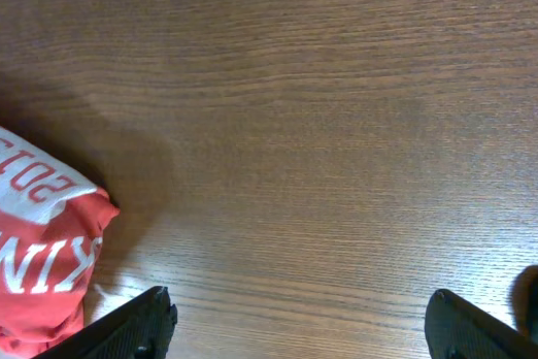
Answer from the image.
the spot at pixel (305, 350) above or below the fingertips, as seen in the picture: below
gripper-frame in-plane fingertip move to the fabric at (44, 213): 179 millimeters left, 44 millimeters down
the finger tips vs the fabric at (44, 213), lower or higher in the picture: lower
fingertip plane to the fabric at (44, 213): 129 millimeters
